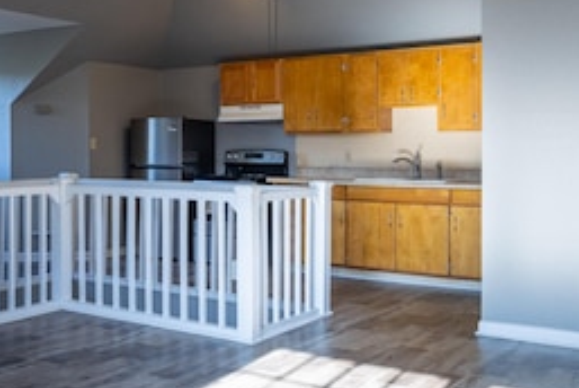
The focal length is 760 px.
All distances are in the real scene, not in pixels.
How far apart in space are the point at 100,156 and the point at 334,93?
99.3 inches

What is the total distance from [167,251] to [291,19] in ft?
10.5

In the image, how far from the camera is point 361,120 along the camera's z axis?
23.8 feet

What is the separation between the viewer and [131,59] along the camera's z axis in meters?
8.04

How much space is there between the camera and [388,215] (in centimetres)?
683

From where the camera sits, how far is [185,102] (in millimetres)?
8559

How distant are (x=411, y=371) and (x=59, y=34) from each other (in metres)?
4.79

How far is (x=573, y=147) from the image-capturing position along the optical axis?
4.62 m

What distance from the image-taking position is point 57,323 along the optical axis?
4.78m

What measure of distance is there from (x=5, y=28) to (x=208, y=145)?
2.49 meters

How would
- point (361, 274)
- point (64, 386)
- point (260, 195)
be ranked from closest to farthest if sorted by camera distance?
1. point (64, 386)
2. point (260, 195)
3. point (361, 274)

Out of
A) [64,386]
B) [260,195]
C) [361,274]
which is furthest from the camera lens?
[361,274]

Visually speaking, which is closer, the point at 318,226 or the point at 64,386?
the point at 64,386

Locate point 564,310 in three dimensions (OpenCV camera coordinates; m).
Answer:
(1.56, 0.66, 4.71)

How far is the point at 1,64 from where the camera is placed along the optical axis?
7.60m

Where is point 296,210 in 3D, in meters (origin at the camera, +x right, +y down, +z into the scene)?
(0.03, 0.11, 5.17)

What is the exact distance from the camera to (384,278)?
6.98 m

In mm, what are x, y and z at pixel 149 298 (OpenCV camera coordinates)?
(-911, 674, 4846)

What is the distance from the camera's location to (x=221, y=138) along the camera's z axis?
330 inches

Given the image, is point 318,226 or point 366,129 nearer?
point 318,226

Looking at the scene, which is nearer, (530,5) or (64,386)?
(64,386)

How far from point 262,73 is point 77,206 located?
289 cm

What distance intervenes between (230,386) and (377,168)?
4214 mm
